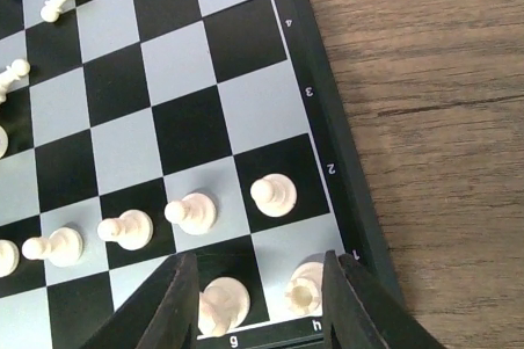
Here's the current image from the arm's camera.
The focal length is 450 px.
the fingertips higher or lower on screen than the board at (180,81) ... lower
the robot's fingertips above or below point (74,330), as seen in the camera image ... above
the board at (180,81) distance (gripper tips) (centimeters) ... 12
